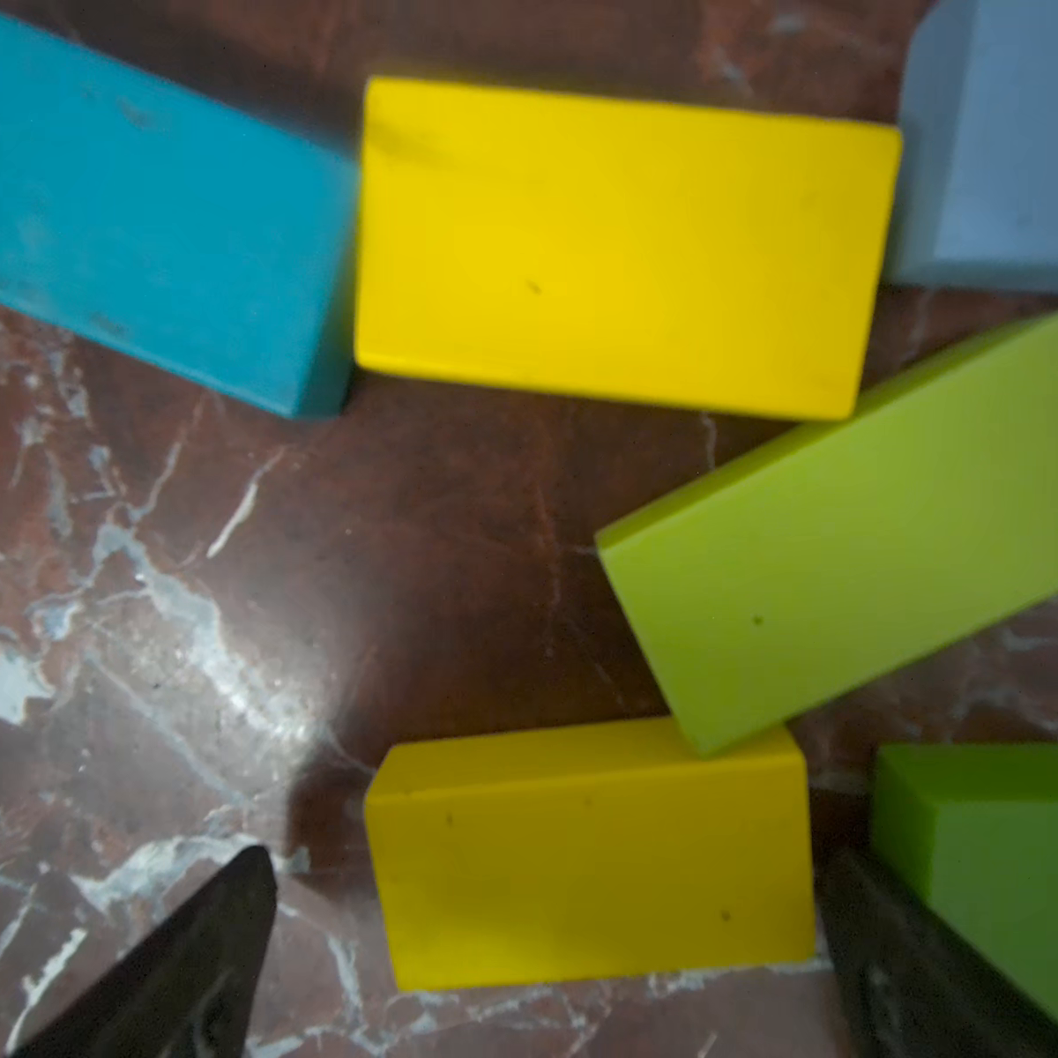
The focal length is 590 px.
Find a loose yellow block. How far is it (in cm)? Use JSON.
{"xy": [592, 915], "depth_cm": 8.4}
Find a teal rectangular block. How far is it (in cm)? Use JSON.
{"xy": [87, 201], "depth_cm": 7.1}
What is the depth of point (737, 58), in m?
0.078
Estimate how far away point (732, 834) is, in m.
0.081
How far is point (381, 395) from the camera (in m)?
0.088
